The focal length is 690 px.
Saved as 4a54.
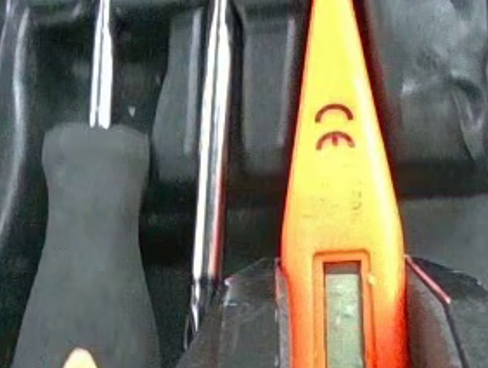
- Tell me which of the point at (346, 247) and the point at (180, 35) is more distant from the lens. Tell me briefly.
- The point at (180, 35), by depth.
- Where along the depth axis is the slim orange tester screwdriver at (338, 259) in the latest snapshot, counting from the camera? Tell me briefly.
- About 86 mm from the camera.
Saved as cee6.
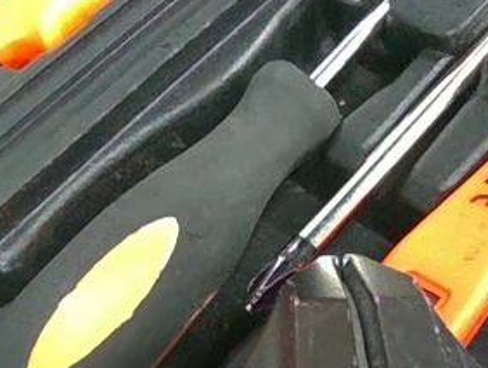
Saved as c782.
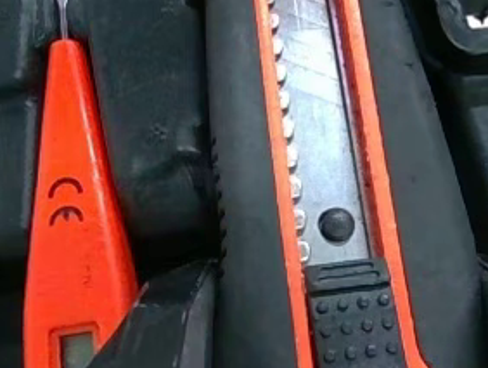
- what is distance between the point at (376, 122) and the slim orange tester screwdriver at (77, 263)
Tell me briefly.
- About 49 mm.
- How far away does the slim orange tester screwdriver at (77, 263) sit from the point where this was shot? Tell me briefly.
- Depth: 99 mm.
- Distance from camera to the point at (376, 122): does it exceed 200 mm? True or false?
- False
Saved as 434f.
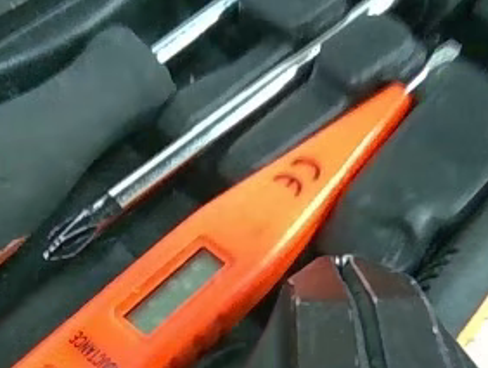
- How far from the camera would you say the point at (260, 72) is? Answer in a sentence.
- I'd estimate 132 mm.
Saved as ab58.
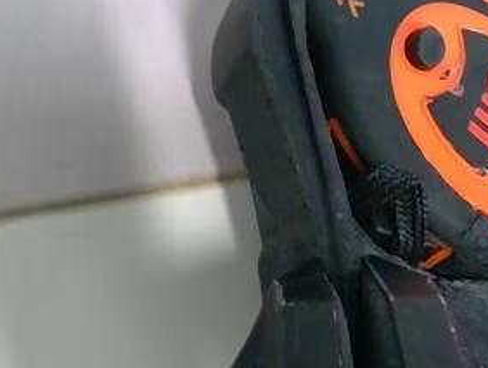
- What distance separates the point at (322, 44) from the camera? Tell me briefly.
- 113 mm or so.
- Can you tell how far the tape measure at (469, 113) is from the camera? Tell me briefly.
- Around 112 mm.
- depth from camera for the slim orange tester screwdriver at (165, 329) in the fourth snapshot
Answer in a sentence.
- I'd say 99 mm.
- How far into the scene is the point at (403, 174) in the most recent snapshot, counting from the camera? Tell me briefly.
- 101 mm, roughly.
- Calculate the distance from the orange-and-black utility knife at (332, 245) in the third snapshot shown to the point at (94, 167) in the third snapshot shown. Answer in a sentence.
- I get 38 mm.
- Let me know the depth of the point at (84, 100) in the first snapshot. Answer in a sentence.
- I'd estimate 124 mm.
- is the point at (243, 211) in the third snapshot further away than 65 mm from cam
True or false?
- True
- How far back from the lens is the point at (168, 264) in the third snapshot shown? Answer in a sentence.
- I'd say 107 mm.
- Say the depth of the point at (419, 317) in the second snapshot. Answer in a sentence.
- It's 103 mm away.
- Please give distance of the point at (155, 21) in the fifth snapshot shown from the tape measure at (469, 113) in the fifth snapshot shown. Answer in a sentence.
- It's about 68 mm.
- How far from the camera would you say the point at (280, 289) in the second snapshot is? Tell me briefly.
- Approximately 108 mm.
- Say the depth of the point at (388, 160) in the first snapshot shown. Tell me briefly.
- About 104 mm from the camera.
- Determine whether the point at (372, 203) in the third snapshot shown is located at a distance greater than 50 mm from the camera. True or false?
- True
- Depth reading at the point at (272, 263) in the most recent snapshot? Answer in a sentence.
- It's 103 mm away.
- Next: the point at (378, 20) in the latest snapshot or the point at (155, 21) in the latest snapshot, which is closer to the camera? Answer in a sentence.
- That would be the point at (378, 20) in the latest snapshot.
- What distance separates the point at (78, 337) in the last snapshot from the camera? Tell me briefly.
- Estimated at 115 mm.
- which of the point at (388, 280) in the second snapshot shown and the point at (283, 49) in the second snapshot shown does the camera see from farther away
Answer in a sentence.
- That would be the point at (283, 49) in the second snapshot shown.
